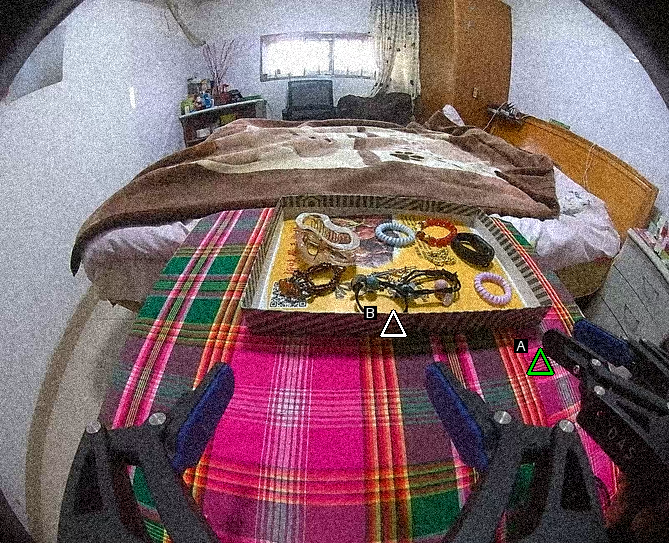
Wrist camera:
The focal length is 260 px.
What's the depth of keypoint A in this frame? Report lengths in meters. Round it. 0.20
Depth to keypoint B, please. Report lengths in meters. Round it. 0.21
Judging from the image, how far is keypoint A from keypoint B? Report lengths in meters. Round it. 0.17
